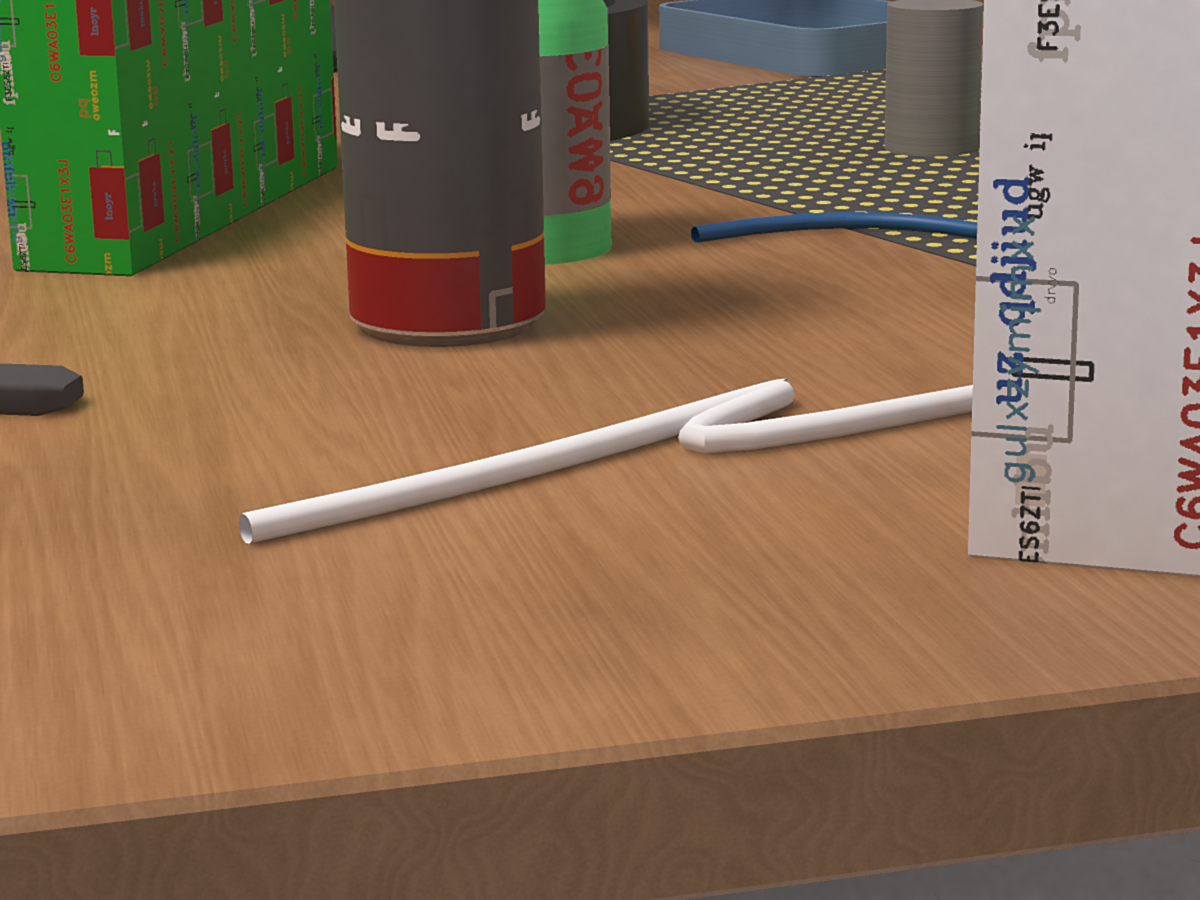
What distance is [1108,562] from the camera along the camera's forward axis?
0.470 meters

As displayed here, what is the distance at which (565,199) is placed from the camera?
0.726 m

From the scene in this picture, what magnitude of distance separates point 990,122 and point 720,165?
1.396ft

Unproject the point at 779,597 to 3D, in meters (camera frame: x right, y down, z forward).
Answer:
(0.034, 0.028, 0.460)

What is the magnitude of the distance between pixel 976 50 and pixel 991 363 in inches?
17.21

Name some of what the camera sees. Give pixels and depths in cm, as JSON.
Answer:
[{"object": "tray", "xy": [777, 41], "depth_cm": 108.1}]

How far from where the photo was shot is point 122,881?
381 mm

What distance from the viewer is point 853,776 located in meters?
0.407

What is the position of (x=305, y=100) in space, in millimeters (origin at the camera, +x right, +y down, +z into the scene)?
(-103, -122, 850)

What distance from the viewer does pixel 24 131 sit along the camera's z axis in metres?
0.719

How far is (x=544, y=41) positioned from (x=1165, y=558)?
30.7 centimetres

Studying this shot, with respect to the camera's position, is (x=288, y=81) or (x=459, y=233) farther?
(x=288, y=81)

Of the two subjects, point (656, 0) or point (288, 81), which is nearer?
point (288, 81)

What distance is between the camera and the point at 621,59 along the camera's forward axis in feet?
3.023

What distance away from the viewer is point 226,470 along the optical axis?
54.2 centimetres

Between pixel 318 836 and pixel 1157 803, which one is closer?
pixel 318 836

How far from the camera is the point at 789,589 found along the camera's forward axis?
0.464 m

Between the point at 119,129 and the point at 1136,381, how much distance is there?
1.175 ft
